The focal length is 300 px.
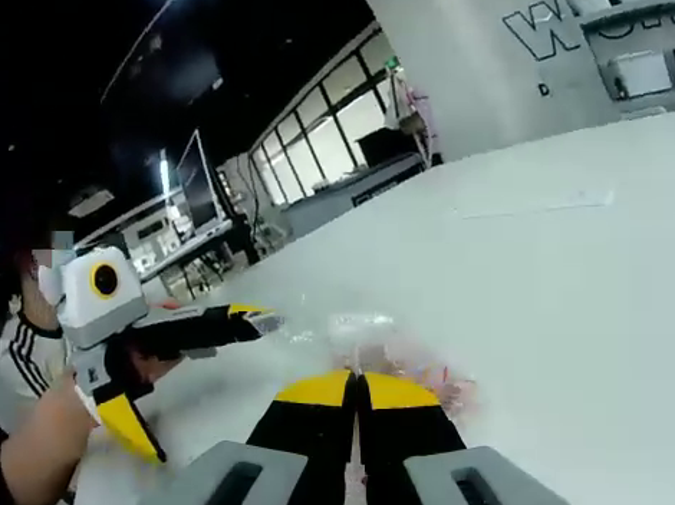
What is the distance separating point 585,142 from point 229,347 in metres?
0.827

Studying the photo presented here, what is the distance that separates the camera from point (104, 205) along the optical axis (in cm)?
419.2

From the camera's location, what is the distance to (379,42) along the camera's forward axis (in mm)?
2976

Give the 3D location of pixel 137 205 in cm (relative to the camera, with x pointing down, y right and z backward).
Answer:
(-83.7, -389.2, -490.4)

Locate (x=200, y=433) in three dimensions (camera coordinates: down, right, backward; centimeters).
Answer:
(14.6, -10.9, -19.2)

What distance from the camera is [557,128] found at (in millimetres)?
1897

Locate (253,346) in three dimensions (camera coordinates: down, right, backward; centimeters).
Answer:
(10.5, -9.3, -31.8)

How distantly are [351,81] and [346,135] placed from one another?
0.834 metres

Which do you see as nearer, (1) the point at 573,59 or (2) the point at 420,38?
(1) the point at 573,59

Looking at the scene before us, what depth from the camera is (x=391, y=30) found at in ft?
7.238

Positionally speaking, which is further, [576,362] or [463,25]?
[463,25]

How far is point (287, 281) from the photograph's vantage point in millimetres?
507

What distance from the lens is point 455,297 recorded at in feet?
0.780

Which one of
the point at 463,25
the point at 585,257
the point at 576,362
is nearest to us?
the point at 576,362

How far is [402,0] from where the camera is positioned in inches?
77.06

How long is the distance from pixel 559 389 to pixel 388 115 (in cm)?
268.1

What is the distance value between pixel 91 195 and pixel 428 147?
16.589 ft

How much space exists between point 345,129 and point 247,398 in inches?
172.39

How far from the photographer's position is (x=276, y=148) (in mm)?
5351

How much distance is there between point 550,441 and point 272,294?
0.432 metres

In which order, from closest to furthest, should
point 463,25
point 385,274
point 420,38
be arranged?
point 385,274
point 463,25
point 420,38

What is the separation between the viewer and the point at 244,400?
22.1cm

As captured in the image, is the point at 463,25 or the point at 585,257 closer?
the point at 585,257
